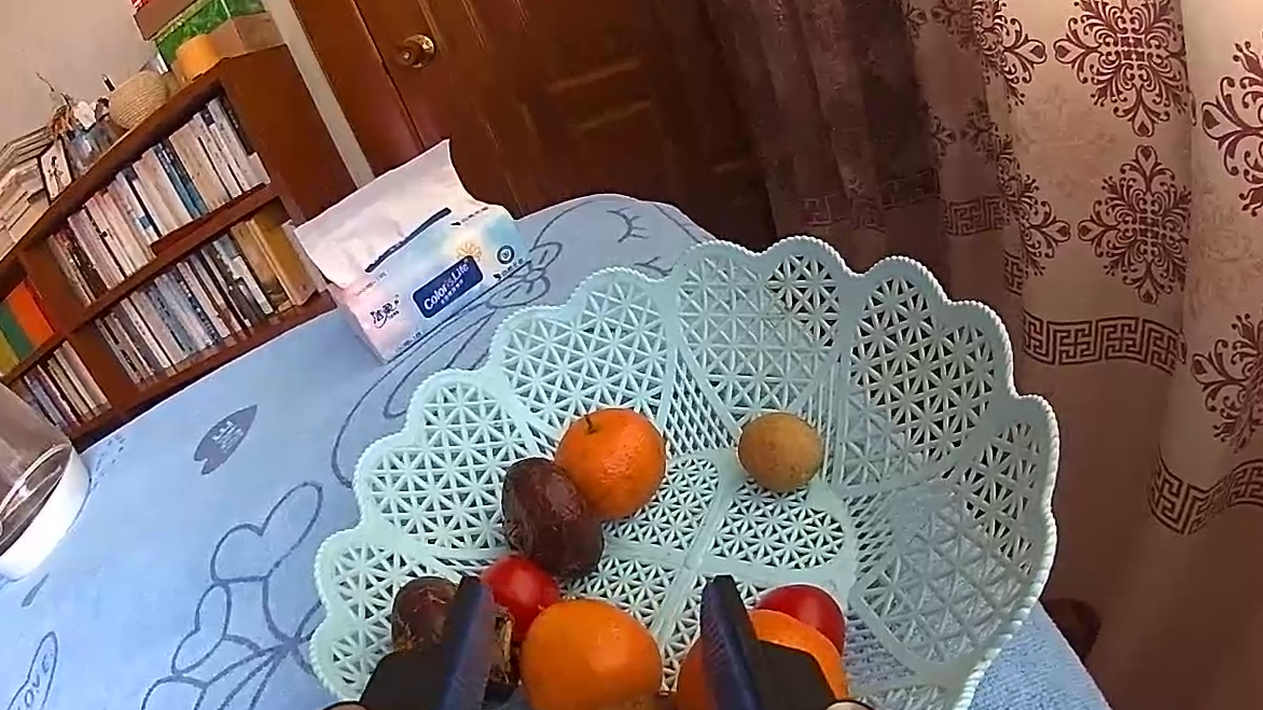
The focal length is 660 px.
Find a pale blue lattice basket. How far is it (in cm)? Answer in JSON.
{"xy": [924, 524], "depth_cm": 17.1}
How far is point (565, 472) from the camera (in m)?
0.214
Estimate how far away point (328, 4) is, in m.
1.065
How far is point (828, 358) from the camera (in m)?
0.225
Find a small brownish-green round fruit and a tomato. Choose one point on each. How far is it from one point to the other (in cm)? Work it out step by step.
Small brownish-green round fruit: at (780, 450), depth ~ 20.6 cm
Tomato: at (517, 582), depth ~ 19.9 cm
Difference in the image plane ~ 9.2 cm
Depth difference = 20.6 - 19.9 = 0.7 cm
Distance = sqrt(difference in the image plane**2 + depth difference**2) = sqrt(9.2**2 + 0.7**2) = 9.2 cm
